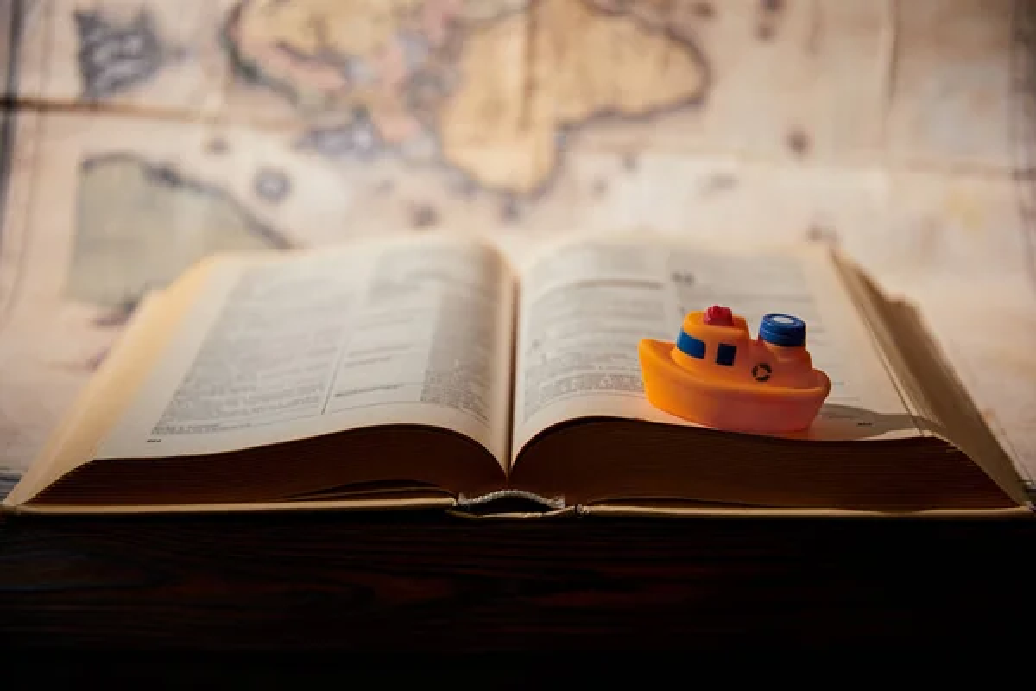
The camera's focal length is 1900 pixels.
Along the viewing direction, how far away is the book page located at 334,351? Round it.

76 cm.

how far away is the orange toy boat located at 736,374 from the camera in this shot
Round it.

68 cm.

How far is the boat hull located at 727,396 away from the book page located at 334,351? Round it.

17 cm.

